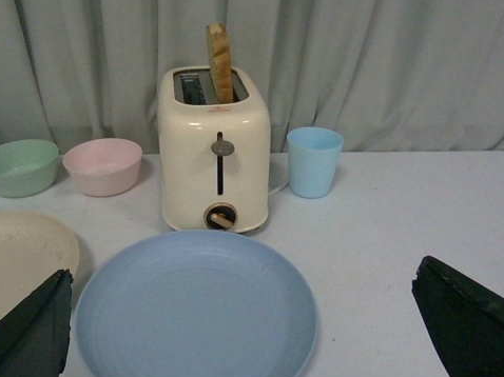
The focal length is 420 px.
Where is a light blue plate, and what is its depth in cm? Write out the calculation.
Pixel: (197, 319)
Edge pixels: (77, 325), (315, 325)
Apparent size = 315 - 77 = 238 px
Physical size ≈ 21.7 cm
Distance from the camera = focal length · physical size / apparent size = 420 · 21.7 / 238 = 38.3 cm
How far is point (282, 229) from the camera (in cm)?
54.1
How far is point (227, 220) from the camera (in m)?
0.49
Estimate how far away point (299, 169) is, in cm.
57.9
